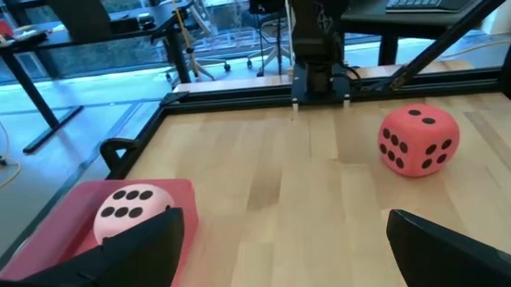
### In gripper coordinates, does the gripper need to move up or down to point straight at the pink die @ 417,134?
Down

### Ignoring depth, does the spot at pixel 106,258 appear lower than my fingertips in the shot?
Yes

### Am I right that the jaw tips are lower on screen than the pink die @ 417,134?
Yes

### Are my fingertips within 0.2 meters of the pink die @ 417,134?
No

